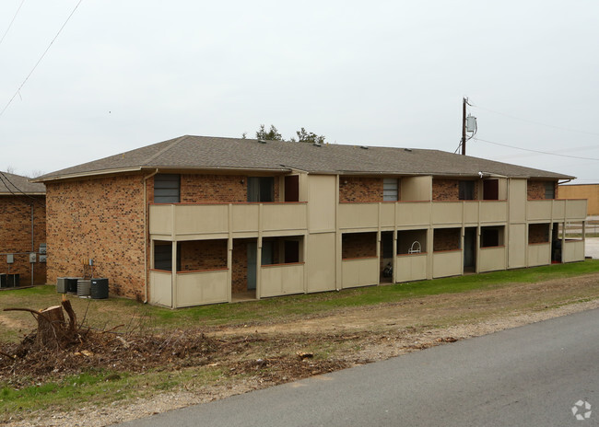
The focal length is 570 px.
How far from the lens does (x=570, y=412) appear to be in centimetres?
741

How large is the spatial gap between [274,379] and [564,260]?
3050cm

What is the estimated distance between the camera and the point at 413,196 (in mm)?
28391

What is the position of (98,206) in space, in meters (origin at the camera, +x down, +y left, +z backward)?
(-0.29, 8.49, -23.88)

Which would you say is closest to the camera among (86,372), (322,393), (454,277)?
(322,393)

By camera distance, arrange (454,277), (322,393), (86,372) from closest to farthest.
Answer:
(322,393) → (86,372) → (454,277)

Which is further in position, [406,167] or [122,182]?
[406,167]

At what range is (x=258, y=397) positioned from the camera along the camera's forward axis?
8.21 m

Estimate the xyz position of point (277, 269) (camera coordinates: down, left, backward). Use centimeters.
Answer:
(222, 86, -2255)

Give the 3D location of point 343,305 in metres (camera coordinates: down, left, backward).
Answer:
(3.37, -1.61, -20.84)

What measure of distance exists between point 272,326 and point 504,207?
19416 mm

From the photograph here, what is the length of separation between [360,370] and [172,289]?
37.8 feet

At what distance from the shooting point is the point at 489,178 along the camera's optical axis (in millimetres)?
31781

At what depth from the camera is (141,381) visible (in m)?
9.28

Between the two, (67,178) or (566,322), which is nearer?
(566,322)

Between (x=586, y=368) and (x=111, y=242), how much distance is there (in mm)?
18434

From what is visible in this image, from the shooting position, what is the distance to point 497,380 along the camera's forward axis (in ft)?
29.0

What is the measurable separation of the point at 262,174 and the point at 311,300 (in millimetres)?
5722

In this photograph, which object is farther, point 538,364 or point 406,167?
point 406,167

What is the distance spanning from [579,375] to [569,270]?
24.2 metres

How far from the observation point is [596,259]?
37.5 meters

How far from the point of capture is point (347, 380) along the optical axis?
29.5 ft

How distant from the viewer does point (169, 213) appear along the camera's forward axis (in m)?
20.0
